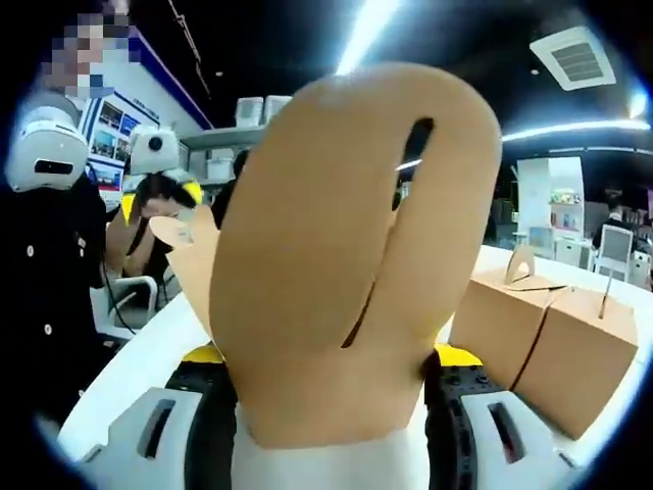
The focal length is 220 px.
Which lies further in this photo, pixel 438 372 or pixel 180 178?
pixel 180 178

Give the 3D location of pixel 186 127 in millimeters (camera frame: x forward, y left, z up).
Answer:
(2129, 2007, 1650)

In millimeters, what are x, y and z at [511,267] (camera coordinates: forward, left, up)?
(142, -161, -19)

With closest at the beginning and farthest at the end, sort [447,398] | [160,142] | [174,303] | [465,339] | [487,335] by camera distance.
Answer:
[447,398], [487,335], [465,339], [160,142], [174,303]

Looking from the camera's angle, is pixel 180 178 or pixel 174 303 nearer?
pixel 180 178

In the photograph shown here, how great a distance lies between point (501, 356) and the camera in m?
0.121

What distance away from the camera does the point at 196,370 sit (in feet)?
0.226

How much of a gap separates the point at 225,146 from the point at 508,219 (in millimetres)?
5584

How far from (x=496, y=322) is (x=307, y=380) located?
0.162 meters

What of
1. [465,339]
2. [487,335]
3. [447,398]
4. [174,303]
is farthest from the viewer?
[174,303]

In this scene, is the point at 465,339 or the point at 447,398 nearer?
the point at 447,398

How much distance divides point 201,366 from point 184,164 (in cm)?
315.9

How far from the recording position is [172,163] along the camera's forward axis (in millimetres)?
224

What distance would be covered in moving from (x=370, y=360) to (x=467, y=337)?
160 mm

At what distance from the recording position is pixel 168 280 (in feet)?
2.324

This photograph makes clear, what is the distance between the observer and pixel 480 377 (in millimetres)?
62

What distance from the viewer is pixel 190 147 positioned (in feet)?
7.107

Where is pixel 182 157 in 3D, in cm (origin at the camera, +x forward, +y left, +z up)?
(222.4, 202.8, 120.5)

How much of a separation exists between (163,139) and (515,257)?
422 millimetres

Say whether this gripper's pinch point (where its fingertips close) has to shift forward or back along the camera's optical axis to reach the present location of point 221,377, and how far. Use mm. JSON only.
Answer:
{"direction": "back", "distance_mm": 60}

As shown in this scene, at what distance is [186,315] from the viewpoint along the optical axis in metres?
0.246

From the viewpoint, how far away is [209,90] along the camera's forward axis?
2292 mm

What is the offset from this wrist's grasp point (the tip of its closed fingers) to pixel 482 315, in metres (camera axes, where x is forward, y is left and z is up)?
(0.023, -0.123, -0.007)

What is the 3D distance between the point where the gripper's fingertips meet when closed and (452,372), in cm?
7.0

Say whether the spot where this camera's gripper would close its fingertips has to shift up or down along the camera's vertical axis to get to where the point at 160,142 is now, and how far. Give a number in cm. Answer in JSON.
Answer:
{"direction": "up", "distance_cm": 19.5}

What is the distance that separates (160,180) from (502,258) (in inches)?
37.02

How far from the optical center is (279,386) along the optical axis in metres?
0.068
